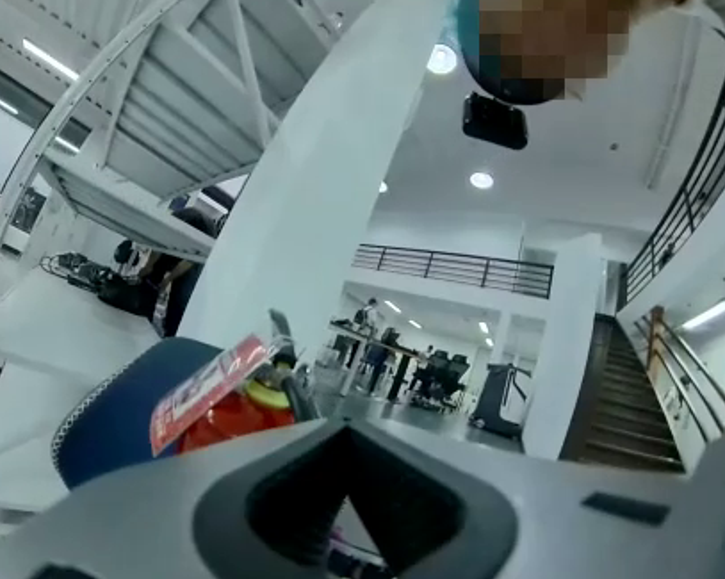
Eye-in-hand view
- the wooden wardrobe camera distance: Wooden wardrobe not found
